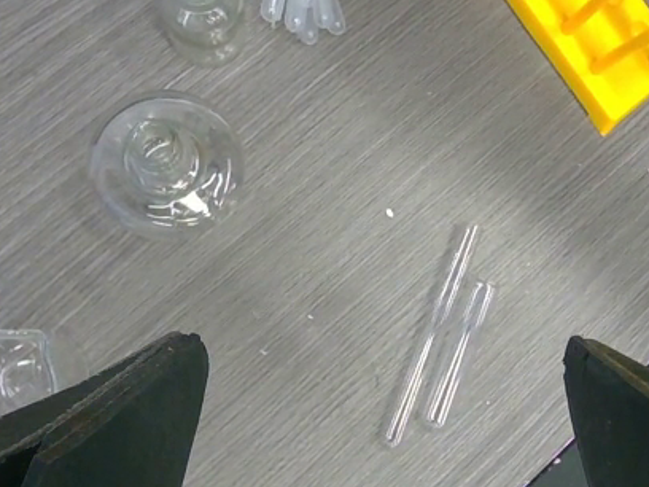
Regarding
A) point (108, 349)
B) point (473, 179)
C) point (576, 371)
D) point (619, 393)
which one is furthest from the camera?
point (473, 179)

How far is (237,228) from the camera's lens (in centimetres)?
38.1

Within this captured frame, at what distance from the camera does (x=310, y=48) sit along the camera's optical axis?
0.395 meters

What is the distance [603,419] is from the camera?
115 millimetres

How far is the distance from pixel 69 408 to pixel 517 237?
1.115 ft

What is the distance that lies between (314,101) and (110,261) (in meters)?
0.153

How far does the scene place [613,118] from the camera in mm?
393

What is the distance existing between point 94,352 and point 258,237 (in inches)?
4.44

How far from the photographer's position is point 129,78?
384 millimetres

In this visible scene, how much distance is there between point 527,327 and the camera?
0.391 meters

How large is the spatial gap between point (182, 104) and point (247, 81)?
0.062 metres

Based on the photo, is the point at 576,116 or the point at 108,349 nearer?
the point at 108,349

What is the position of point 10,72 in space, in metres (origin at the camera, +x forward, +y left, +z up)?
(0.379, 0.177, 0.097)

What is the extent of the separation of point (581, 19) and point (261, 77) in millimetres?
203

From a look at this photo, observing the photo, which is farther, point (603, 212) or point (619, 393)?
point (603, 212)

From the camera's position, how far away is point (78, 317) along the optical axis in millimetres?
369

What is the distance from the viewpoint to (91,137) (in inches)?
14.91

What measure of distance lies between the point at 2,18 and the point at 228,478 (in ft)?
0.962

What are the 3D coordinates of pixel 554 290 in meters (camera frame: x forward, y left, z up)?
(0.394, -0.150, -0.031)

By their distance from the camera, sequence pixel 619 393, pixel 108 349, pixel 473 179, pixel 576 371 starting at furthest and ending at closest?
1. pixel 473 179
2. pixel 108 349
3. pixel 576 371
4. pixel 619 393

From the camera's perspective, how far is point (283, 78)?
39.2cm

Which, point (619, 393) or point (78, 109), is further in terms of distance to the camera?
point (78, 109)

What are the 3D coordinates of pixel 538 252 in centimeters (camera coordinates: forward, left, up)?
(39.6, -14.0, -0.6)
